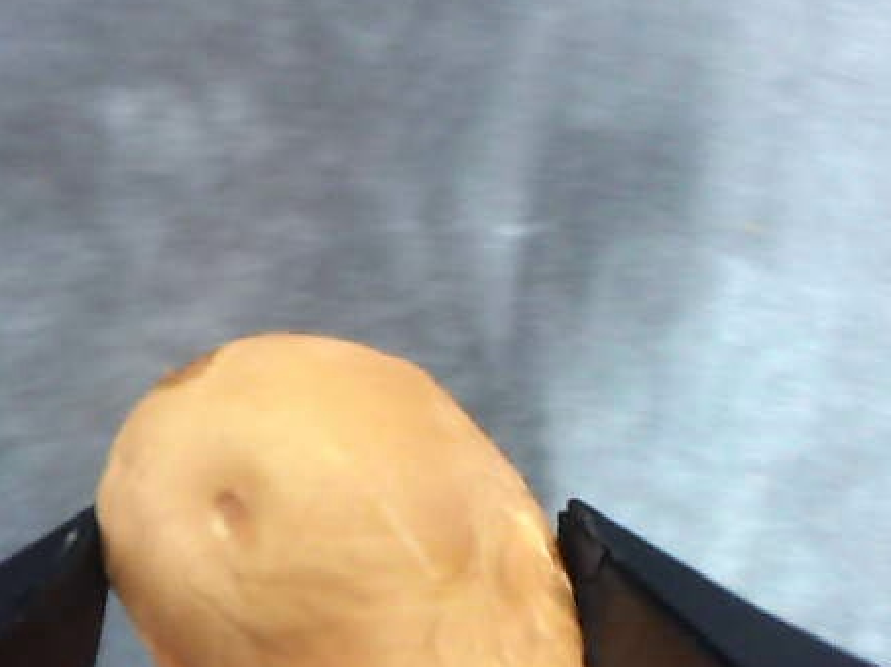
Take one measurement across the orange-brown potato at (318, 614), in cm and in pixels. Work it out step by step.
Actual size ≈ 5.2 cm
Endpoints: (154, 659), (556, 550)
Size in pixels = √((556 − 154)² + (659 − 550)²) = 417 px
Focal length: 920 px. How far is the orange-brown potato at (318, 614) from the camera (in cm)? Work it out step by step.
Depth = focal length × actual size / size in pixels = 920 × 5.2 / 417 = 11.5 cm
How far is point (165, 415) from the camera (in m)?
0.117
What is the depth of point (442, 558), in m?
0.107
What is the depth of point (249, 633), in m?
0.106
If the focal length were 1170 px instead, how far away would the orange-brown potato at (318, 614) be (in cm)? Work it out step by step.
Depth = focal length × actual size / size in pixels = 1170 × 5.2 / 417 = 14.6 cm
